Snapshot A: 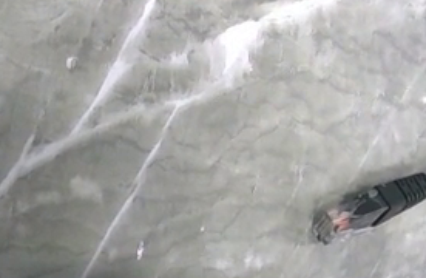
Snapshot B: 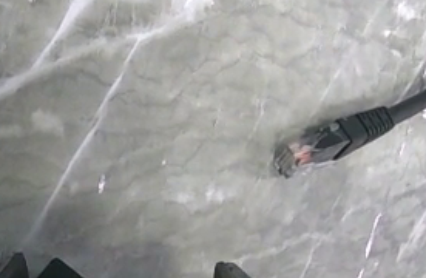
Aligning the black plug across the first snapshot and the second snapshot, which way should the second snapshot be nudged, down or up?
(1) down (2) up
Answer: 1
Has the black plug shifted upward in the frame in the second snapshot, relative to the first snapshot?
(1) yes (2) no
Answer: 1
